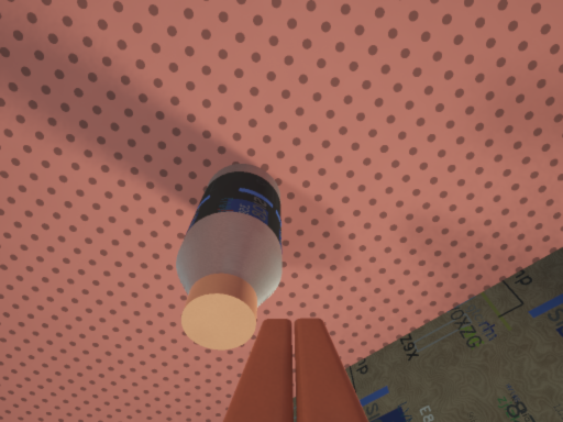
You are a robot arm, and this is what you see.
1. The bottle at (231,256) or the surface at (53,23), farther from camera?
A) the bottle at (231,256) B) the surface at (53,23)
B
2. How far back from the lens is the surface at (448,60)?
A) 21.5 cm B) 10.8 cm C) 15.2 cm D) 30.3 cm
A
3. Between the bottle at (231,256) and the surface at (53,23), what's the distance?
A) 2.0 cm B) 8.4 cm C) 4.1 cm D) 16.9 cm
D
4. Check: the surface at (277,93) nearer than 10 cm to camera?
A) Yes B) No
B
